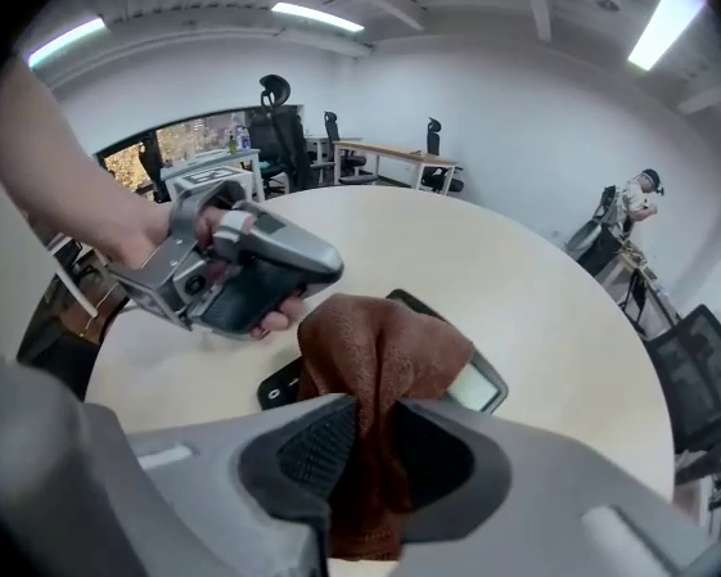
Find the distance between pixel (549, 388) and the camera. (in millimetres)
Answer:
152
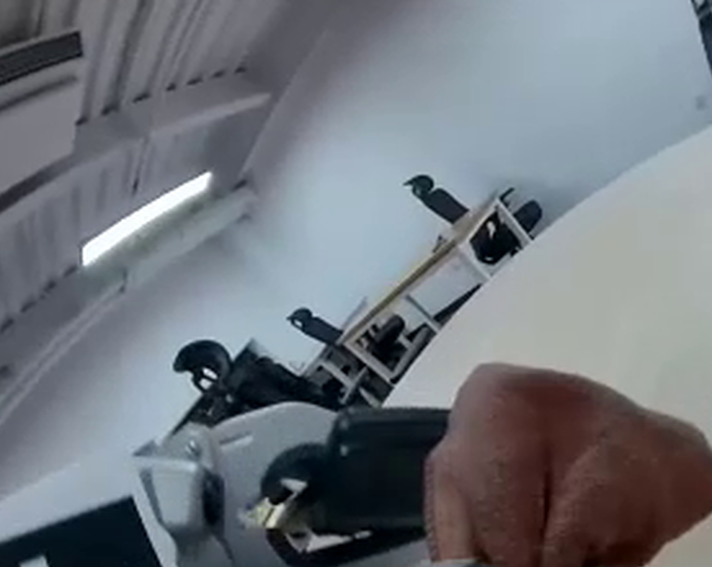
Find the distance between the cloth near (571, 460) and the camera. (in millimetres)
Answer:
84
